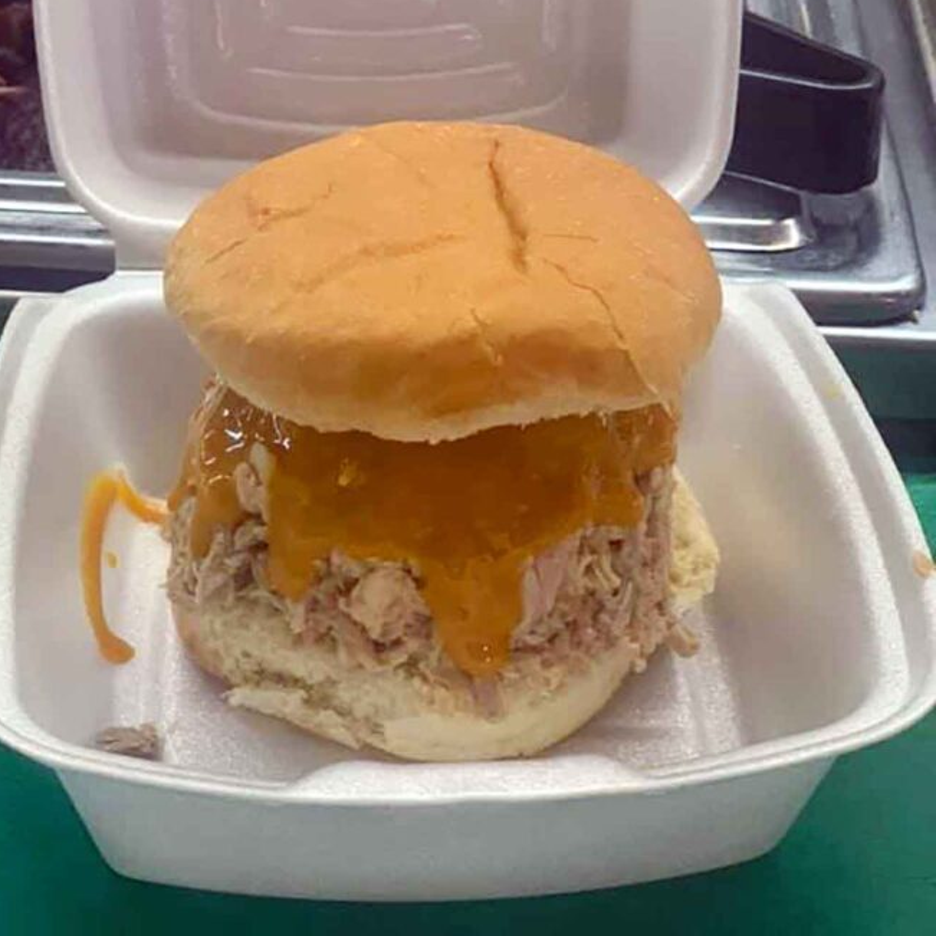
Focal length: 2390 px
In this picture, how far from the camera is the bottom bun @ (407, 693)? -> Close to 44.3 centimeters.
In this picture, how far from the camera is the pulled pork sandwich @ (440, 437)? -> Close to 42.3 centimeters.
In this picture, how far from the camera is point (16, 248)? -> Close to 55.2 centimeters.
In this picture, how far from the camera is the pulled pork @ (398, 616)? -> Close to 44.1 centimeters.
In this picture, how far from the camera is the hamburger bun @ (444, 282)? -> Close to 43.0 centimeters.
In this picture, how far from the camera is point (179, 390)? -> Close to 51.6 centimeters.
